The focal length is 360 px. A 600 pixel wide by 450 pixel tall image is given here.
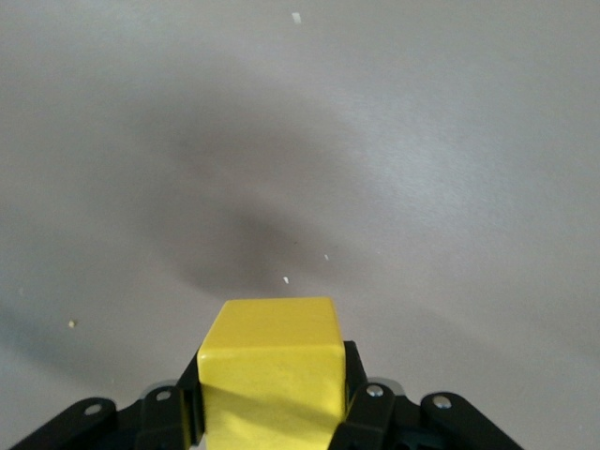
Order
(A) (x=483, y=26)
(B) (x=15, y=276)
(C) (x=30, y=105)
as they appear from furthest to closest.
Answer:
1. (B) (x=15, y=276)
2. (C) (x=30, y=105)
3. (A) (x=483, y=26)

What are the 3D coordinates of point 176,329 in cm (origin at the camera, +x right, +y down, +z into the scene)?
(-9.6, 7.8, 27.5)

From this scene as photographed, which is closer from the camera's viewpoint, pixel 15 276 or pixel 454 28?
pixel 454 28

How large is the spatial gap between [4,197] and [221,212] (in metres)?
0.160

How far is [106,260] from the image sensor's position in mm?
266

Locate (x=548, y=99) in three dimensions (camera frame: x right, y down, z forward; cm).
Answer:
(15.3, -7.9, 22.3)

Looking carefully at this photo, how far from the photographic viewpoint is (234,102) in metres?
0.236

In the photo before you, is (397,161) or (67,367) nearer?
(397,161)

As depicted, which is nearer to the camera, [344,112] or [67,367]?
[344,112]

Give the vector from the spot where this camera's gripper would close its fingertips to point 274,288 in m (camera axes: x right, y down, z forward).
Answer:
(-0.010, -0.015, 0.099)

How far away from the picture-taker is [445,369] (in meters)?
0.268

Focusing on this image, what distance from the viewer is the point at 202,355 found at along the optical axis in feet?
0.414

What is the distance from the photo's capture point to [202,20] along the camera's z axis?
0.226 meters

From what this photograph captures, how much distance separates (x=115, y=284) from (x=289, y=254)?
133 mm

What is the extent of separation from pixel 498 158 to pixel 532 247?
6.6cm

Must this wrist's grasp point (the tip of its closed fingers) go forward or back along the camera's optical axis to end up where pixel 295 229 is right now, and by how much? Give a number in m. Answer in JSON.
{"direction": "forward", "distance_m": 0.088}

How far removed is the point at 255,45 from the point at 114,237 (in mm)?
166

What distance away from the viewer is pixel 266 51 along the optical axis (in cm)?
22.8

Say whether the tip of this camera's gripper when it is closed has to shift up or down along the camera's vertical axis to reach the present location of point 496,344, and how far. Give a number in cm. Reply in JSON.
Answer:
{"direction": "down", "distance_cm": 2.6}

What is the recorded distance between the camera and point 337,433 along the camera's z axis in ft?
0.289

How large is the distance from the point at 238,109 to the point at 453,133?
0.458ft

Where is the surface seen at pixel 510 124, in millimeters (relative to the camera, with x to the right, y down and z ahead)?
(132, -65, 228)

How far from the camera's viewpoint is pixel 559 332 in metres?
0.256

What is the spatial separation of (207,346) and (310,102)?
165 millimetres

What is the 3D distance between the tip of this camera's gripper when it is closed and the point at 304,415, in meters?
0.039

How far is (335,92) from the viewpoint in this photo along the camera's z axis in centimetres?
23.1

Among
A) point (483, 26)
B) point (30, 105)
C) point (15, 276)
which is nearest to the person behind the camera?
point (483, 26)
